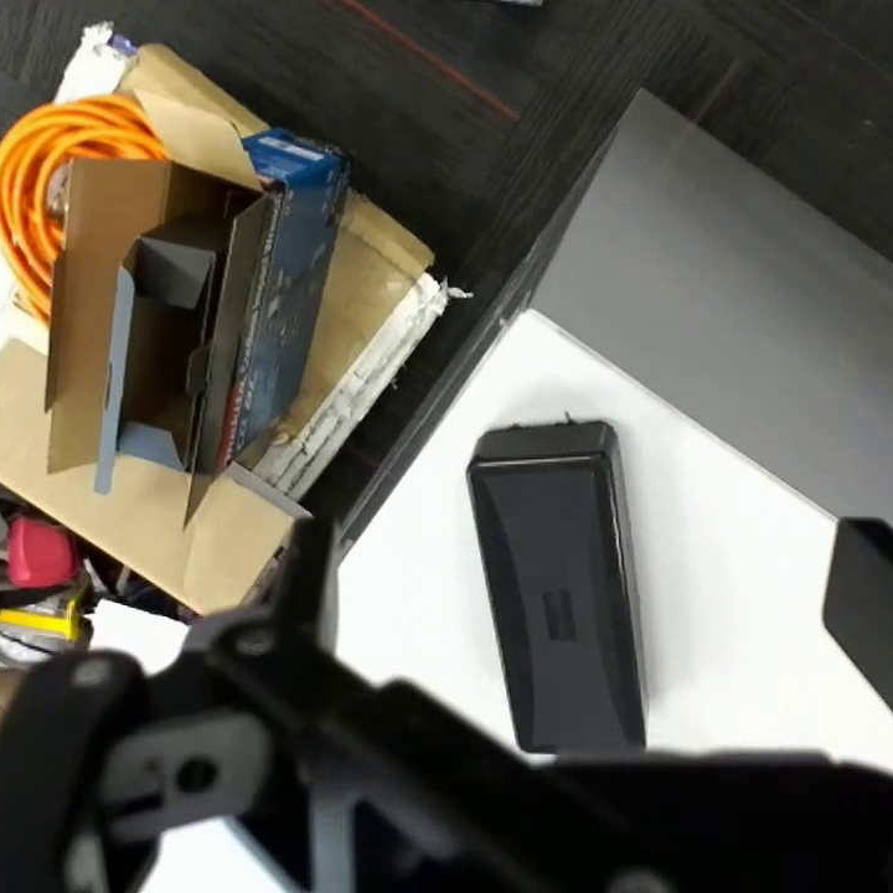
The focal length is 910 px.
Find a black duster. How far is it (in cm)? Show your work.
Position in the image: (557, 583)
Edge pixels: (489, 598), (631, 582)
Span in the image = sqrt((631 - 489)^2 + (598 - 582)^2) = 143 px
True span: about 4.9 cm
Depth = focal length * true span / span in the image = 910 * 4.9 / 143 = 31.2 cm
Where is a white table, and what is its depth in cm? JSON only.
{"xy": [724, 583], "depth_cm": 32.3}
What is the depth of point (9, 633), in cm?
125.4
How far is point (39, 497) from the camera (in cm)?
107.8
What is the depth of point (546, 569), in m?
0.312
